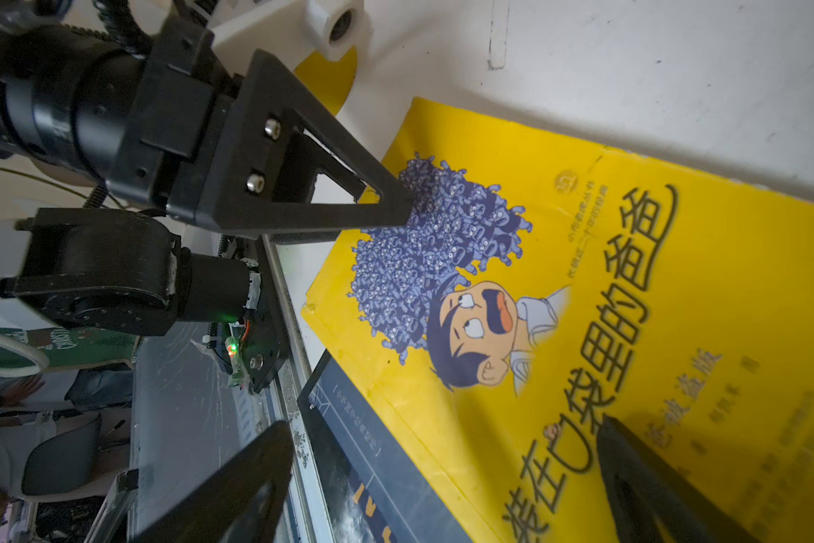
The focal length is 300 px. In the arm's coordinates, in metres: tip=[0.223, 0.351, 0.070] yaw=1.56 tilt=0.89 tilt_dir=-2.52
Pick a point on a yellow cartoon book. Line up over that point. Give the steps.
Yellow cartoon book: at (586, 281)
Spot straight below the gripper: (488, 418)
Gap right in the image ~ 0.039 m
Gap up in the image ~ 0.048 m
Image right, in the arm's axes = (cos(yaw), sin(yaw)) = (cos(1.56), sin(1.56)) = (0.011, 1.000)
Image up, in the arm's axes = (-sin(yaw), cos(yaw)) = (-1.000, 0.011)
Move = gap right * image right + gap up * image up = 0.039 * (0.011, 1.000) + 0.048 * (-1.000, 0.011) = (-0.048, 0.040) m
New position = tip + move = (0.223, 0.351) + (-0.048, 0.040) = (0.175, 0.391) m
Length of the move = sqrt((-0.048)**2 + 0.040**2) = 0.062 m
Lined up already (within 0.02 m)? 0.062 >= 0.02, so no
